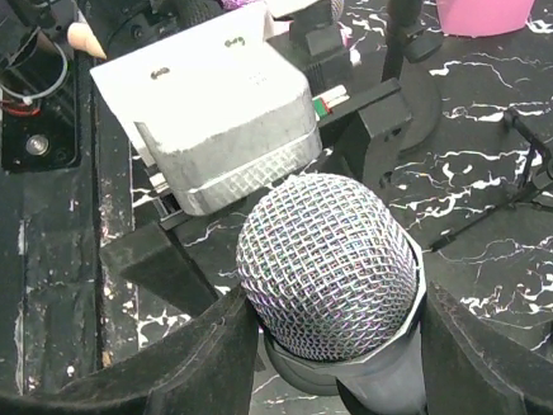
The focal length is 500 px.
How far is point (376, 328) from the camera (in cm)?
12.2
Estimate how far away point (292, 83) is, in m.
0.116
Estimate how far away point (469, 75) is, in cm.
51.9
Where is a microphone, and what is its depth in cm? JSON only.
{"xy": [329, 268], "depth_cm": 11.5}
